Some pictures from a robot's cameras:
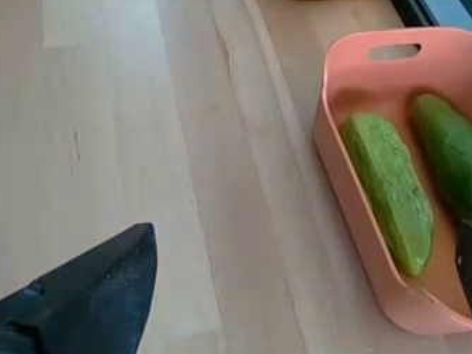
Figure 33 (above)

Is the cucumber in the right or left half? right
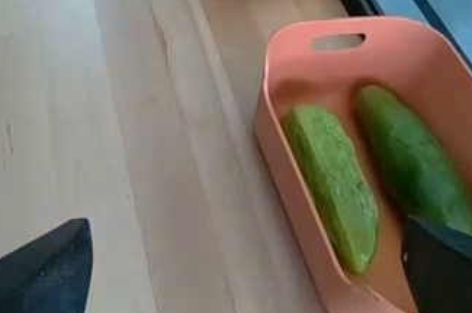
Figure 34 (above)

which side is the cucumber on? right
